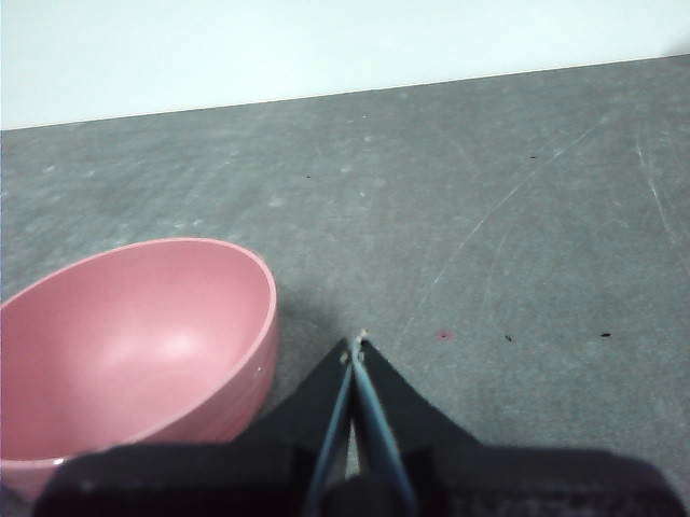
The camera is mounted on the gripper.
Question: Quick one: depth of pixel x=36, y=354 (centimetres)? Digits only.
Answer: 24.6

Question: Give the depth of pixel x=375, y=436 relative to the camera. (Unit: centimetres) Digits only.
Answer: 9.3

Question: I'm trying to tell which is farther from the camera, pixel x=275, y=33 or pixel x=129, y=326.
Answer: pixel x=275, y=33

Question: I need the actual distance from pixel x=275, y=33 to pixel x=375, y=436, not the on-screen one. (Unit: centimetres) Digits only.
Answer: 72.2

Question: Can you tell me which is farther away, pixel x=70, y=155 or pixel x=333, y=401?
Answer: pixel x=70, y=155

Question: What depth would a depth sensor at the camera report for pixel x=137, y=155 (centimetres)? Digits only.
Answer: 63.3

